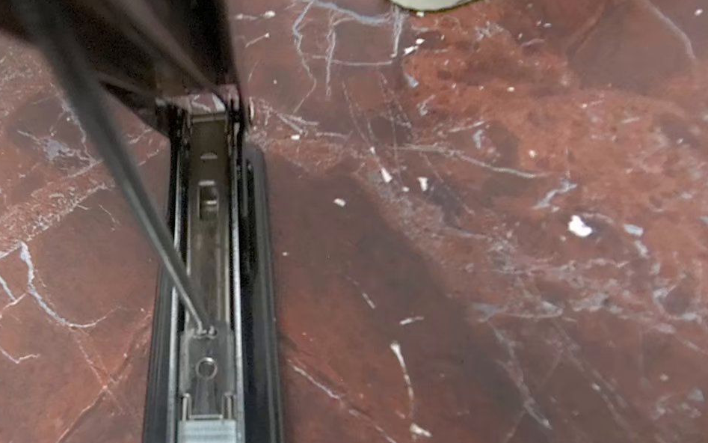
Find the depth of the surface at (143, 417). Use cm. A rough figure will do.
12
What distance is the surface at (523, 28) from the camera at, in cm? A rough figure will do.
22
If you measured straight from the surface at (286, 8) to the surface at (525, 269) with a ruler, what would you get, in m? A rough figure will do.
0.14
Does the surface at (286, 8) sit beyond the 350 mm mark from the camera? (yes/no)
no
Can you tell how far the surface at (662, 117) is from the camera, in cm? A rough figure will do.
19
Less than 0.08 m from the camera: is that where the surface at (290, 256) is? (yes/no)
no
